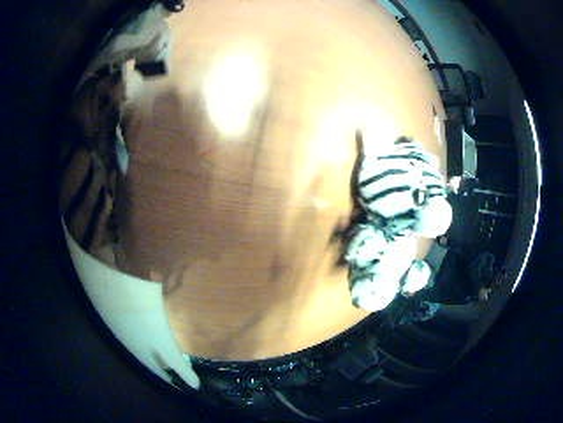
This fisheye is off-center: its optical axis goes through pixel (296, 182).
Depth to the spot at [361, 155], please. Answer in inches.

The depth is 4.6 inches.

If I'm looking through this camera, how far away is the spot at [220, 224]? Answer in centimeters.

Roughly 7.3 centimeters.

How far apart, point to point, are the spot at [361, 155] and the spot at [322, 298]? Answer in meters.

Looks like 0.171 meters.

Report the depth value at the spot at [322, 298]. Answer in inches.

It's about 4.8 inches away.

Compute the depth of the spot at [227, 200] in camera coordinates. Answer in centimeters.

The camera is 7.4 centimeters from the spot at [227, 200].

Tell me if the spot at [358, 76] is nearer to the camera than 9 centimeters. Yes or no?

no

